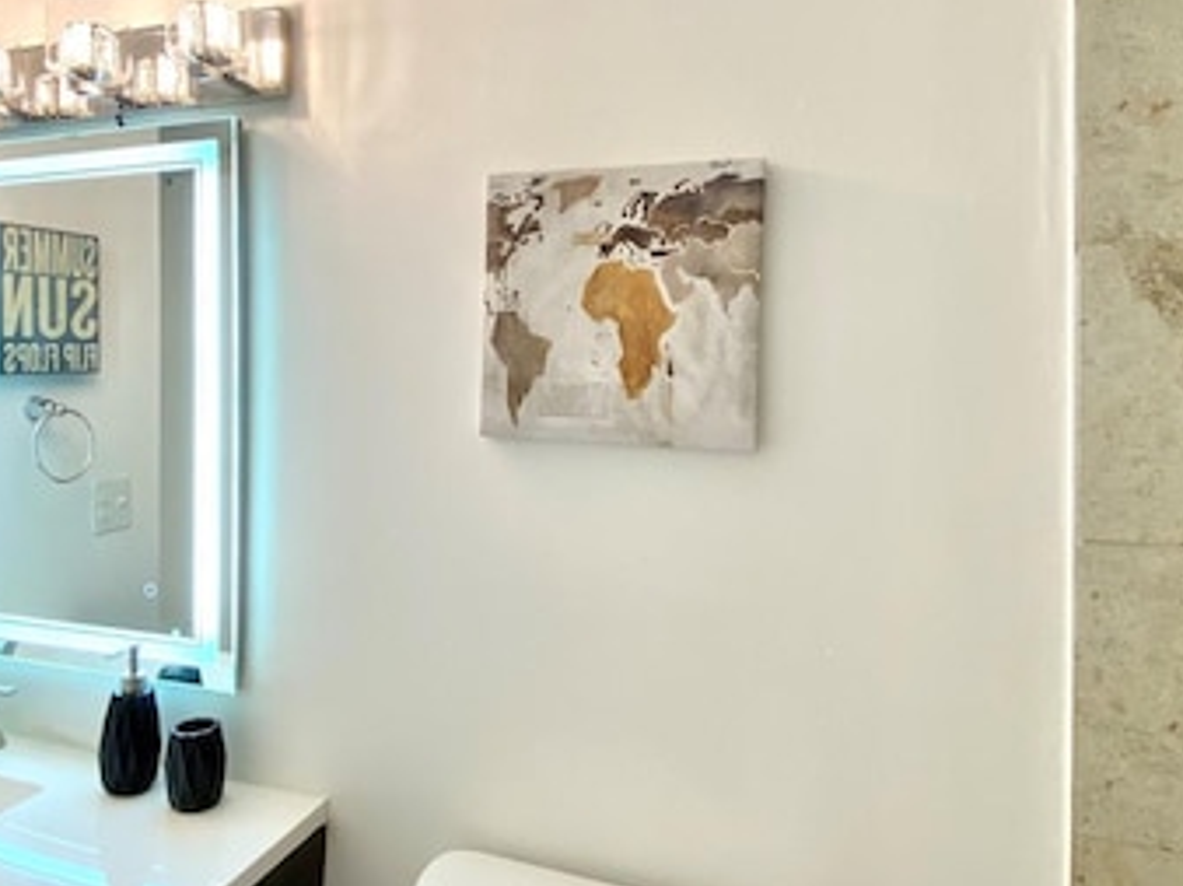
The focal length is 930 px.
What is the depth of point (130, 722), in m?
1.459
